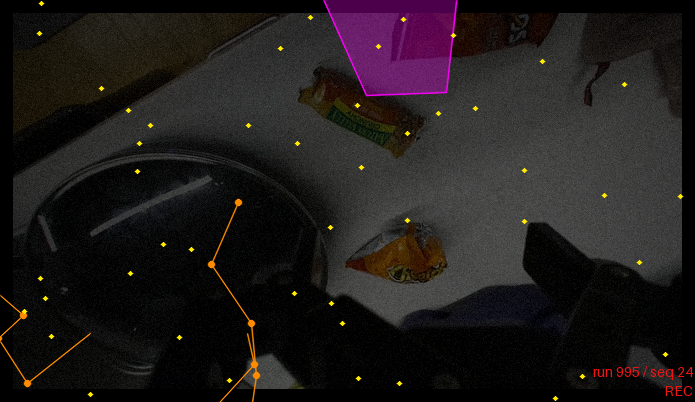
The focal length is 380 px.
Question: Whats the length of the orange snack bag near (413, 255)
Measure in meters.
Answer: 0.094 m

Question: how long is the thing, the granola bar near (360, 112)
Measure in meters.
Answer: 0.116 m

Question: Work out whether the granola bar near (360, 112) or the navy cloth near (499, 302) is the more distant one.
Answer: The navy cloth

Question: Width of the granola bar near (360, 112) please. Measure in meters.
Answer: 0.044 m

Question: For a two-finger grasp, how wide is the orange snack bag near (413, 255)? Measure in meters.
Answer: 0.065 m

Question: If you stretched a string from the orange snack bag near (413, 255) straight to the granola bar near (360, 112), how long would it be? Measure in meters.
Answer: 0.169 m

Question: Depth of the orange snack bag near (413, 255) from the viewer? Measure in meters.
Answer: 0.422 m

